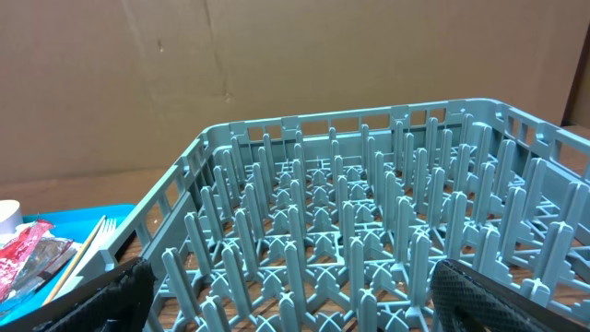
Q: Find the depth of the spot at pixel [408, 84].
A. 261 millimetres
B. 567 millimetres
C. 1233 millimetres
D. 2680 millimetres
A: B
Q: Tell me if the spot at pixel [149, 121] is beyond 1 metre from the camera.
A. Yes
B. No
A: B
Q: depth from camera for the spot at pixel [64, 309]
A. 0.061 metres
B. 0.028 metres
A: A
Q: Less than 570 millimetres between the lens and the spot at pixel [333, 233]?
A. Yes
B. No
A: A
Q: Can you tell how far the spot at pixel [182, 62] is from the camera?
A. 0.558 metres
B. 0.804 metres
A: A
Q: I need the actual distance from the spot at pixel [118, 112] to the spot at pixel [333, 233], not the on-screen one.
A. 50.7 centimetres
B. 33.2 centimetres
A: A
